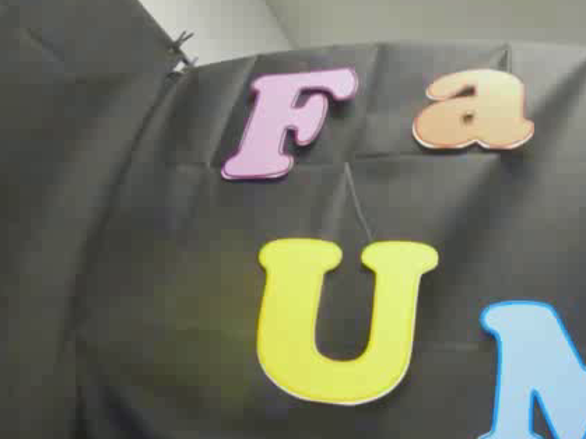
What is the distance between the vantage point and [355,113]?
1.025 metres

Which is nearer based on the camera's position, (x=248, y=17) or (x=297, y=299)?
(x=297, y=299)

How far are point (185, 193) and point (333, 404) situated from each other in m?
0.636

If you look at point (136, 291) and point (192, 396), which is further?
point (136, 291)

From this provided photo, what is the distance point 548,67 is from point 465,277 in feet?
2.134

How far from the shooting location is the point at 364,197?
0.891 metres

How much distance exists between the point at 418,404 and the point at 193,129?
36.86 inches

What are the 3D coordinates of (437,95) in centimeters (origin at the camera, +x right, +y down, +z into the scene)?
(30.4, -33.1, 97.0)

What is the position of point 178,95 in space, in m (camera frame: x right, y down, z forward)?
(-0.381, -0.412, 1.279)

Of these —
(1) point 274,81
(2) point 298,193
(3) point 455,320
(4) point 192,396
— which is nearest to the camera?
(3) point 455,320

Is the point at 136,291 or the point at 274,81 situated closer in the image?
the point at 136,291

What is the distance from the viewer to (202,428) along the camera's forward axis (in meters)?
0.775

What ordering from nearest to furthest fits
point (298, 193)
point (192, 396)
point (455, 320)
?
1. point (455, 320)
2. point (192, 396)
3. point (298, 193)

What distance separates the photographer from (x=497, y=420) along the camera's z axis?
59.6 centimetres

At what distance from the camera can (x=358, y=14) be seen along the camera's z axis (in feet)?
8.437

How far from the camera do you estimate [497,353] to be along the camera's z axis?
0.649 m

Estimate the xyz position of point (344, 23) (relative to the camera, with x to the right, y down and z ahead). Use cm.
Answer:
(17.9, -142.7, 267.0)

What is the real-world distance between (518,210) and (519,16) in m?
2.041

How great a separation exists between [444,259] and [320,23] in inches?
98.99

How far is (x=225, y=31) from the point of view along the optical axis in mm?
2381

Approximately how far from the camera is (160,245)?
39.56 inches

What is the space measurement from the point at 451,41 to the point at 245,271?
83.3 centimetres

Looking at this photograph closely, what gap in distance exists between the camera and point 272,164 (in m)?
1.031
